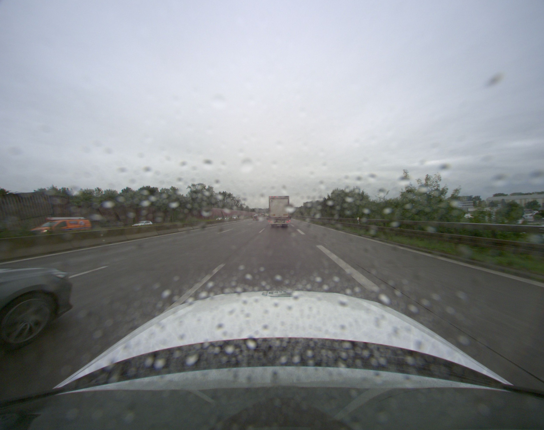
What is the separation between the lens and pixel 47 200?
91.3ft

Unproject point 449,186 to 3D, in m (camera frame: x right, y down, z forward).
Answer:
(14.92, -2.31, 17.45)

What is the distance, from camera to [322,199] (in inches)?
1979

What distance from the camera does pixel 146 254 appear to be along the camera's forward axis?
8.19m

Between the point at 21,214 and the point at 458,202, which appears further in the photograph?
the point at 21,214

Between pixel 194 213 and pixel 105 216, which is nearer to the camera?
pixel 105 216

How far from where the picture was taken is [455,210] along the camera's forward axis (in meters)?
16.4

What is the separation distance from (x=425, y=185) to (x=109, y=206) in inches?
1923

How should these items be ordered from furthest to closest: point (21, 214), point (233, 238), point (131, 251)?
point (21, 214), point (233, 238), point (131, 251)

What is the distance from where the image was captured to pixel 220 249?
929 cm

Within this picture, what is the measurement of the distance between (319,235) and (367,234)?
3.31 meters

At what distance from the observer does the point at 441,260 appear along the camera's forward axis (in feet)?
21.8

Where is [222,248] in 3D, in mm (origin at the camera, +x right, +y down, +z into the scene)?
(-2469, 1602, 9464)

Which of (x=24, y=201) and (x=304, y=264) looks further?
(x=24, y=201)

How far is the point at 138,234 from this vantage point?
1491 cm

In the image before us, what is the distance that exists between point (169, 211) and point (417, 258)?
63168mm

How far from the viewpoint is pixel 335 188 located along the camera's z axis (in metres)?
42.4

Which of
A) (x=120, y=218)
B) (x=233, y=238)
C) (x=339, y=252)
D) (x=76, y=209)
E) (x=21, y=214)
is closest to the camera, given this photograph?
(x=339, y=252)

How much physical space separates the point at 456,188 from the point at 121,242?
25.8 m

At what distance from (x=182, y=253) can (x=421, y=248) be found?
9961 millimetres

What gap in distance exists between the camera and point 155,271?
5.62 metres

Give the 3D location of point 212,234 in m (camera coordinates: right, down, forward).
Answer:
(-5.21, 1.71, 16.86)

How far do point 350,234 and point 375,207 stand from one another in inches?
962
